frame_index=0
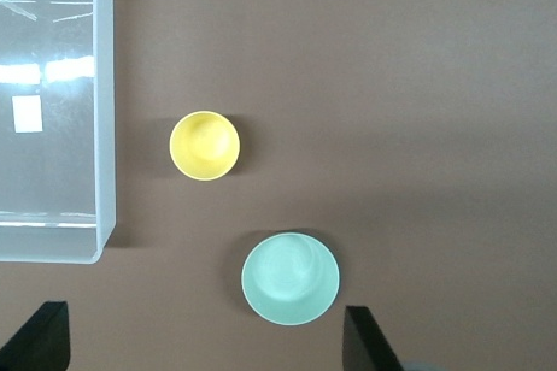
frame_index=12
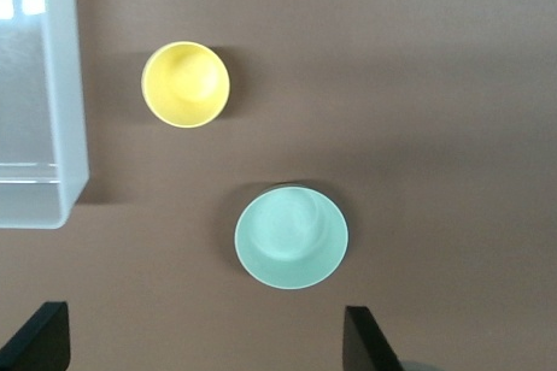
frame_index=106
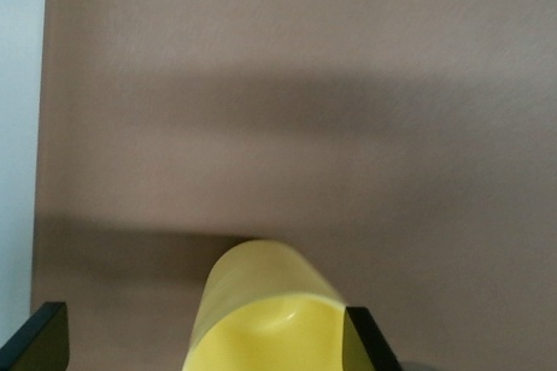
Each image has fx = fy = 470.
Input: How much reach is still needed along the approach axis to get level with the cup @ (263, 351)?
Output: 7.7 cm
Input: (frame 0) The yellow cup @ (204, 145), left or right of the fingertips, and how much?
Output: Left: 3.1 cm
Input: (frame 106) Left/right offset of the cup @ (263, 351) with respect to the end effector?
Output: Right: 2.4 cm
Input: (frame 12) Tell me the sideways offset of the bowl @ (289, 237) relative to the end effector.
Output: Right: 7.2 cm
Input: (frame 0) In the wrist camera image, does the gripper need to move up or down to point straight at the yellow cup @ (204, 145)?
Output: Up
